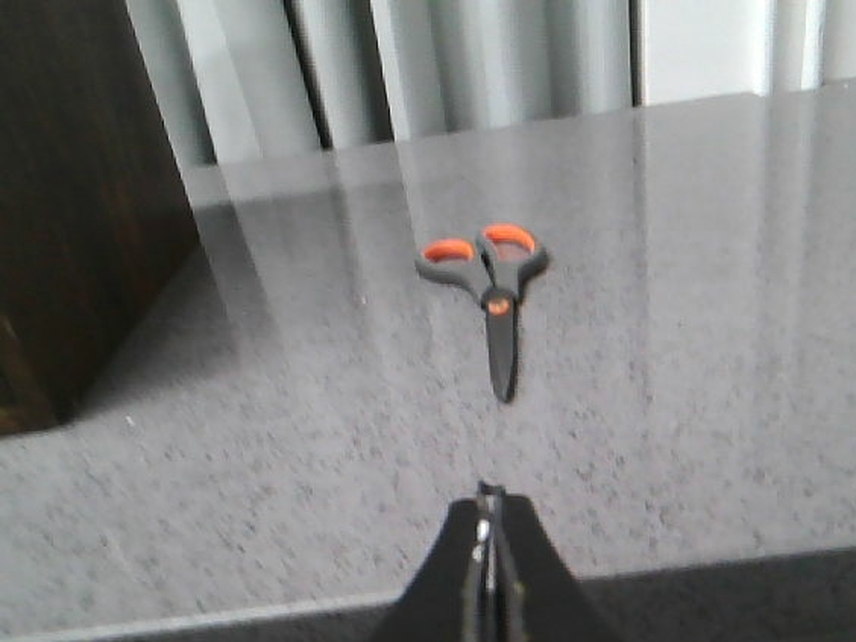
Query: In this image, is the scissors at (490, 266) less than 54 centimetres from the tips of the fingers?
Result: yes
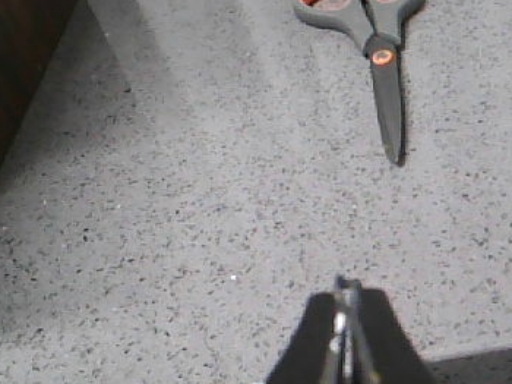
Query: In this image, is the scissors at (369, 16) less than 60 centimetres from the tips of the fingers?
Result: yes
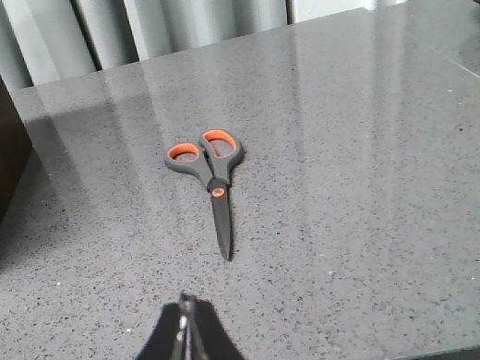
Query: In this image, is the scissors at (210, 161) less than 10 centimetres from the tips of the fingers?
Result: no
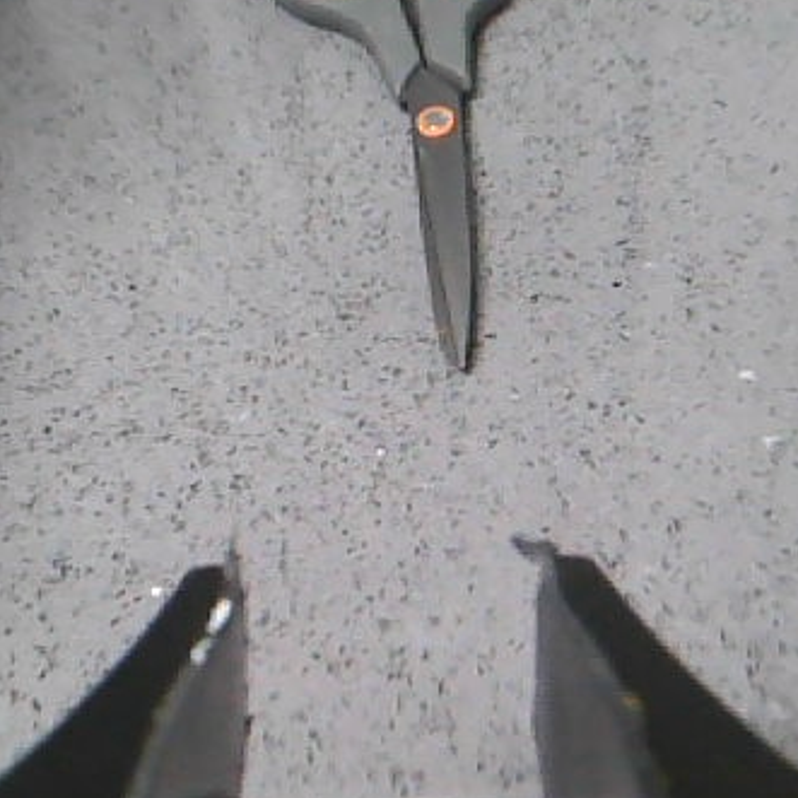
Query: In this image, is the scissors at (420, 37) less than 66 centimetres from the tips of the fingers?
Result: yes
